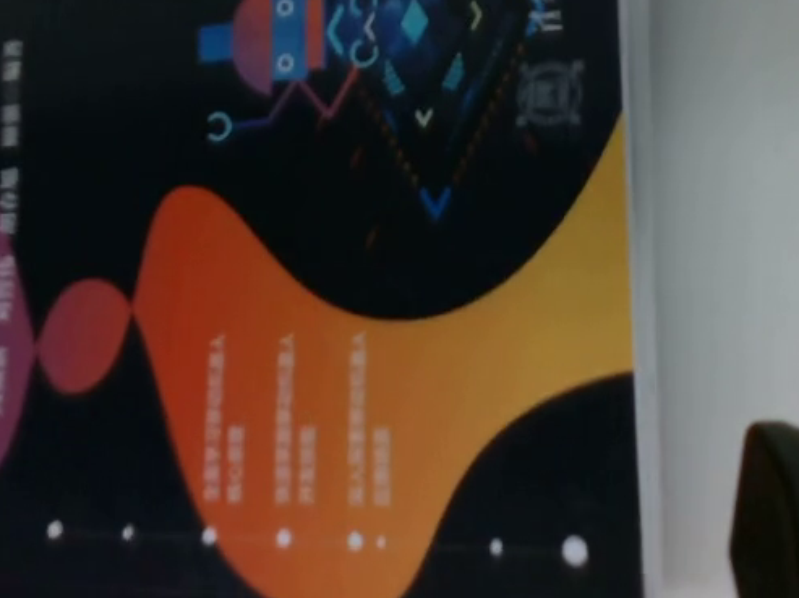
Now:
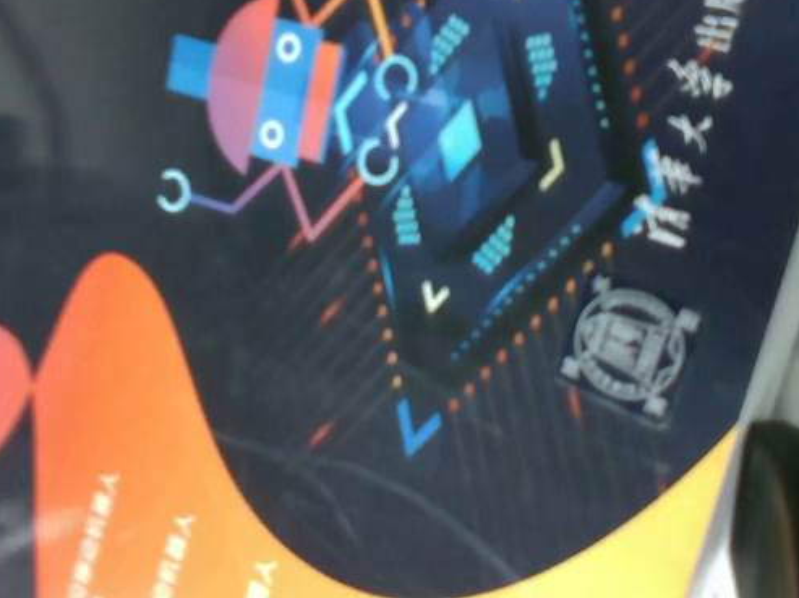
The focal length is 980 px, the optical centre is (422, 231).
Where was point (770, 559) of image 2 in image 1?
on the gripper
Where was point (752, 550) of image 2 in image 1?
on the gripper
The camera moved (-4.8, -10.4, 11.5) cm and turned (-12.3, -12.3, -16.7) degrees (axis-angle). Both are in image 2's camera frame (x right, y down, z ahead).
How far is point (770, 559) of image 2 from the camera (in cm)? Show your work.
Match in image 1: it moves with the camera, so can't triangulate
Depth ≈ 10.3 cm
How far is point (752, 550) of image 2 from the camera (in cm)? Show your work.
Match in image 1: it moves with the camera, so can't triangulate
Depth ≈ 11.1 cm
